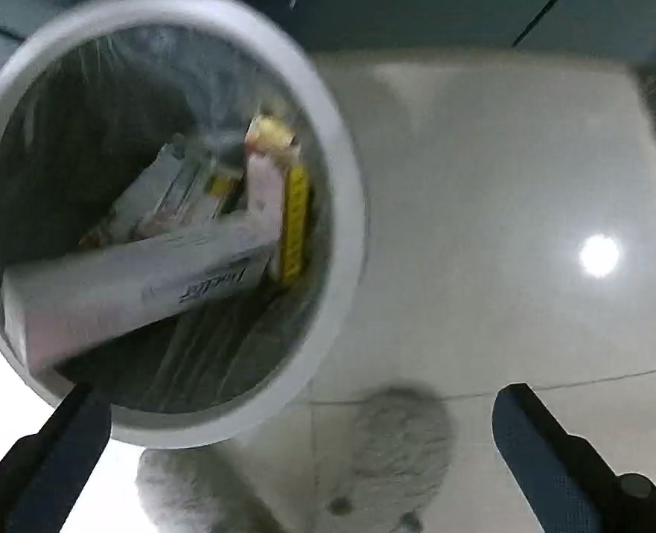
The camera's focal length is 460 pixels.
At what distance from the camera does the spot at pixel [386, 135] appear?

38.3 centimetres

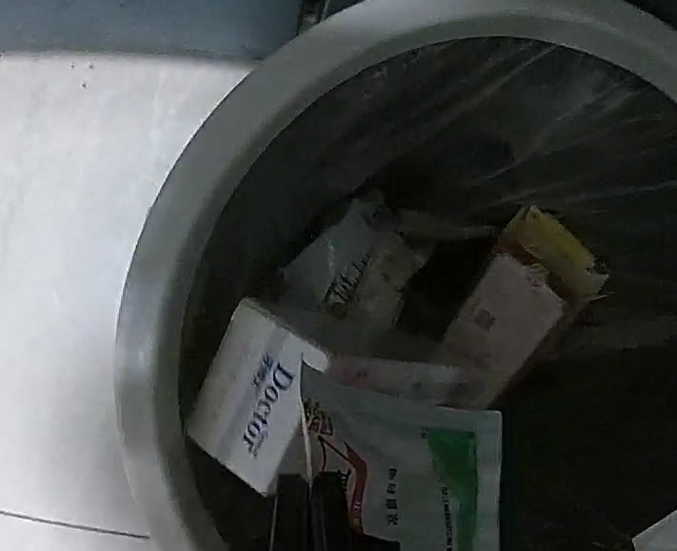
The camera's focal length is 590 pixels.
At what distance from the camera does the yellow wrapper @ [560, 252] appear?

27.0 centimetres

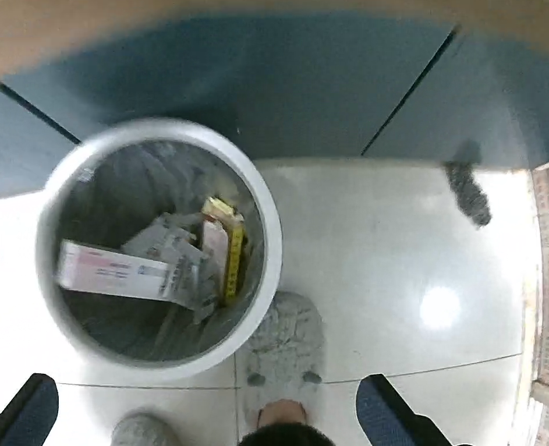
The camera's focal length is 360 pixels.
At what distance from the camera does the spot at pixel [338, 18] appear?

16.7 centimetres

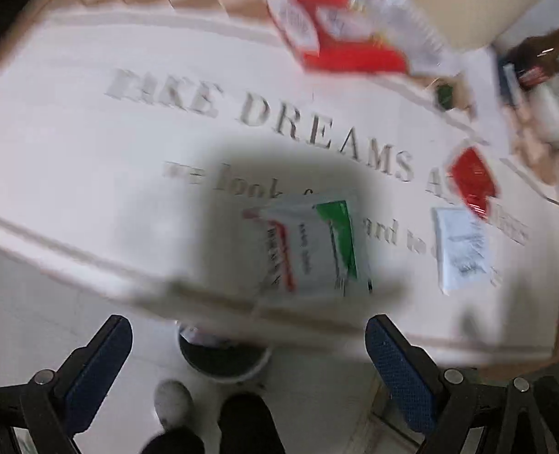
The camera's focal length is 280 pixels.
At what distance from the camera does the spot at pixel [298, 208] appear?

18.7 centimetres

